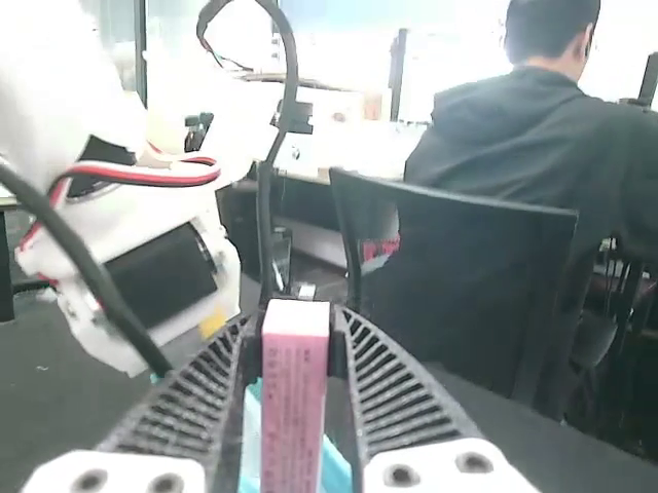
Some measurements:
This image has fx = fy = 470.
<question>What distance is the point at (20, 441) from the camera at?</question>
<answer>Estimated at 381 millimeters.</answer>
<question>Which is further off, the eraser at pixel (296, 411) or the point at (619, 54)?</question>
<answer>It would be the point at (619, 54).</answer>
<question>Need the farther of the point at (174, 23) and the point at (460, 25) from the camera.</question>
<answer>The more distant is the point at (174, 23).</answer>
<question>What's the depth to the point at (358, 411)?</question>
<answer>It's about 89 millimeters away.</answer>
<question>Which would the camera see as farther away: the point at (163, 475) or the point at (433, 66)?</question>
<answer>The point at (433, 66).</answer>
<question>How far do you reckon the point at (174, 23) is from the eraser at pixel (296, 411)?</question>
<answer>Around 3426 millimeters.</answer>
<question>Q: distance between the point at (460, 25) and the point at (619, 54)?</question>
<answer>About 858 millimeters apart.</answer>
